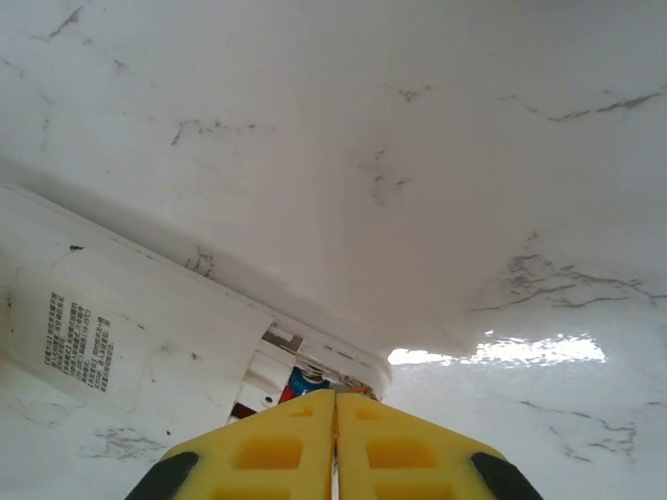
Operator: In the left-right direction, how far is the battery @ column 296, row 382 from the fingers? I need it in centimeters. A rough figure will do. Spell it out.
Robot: left: one centimetre
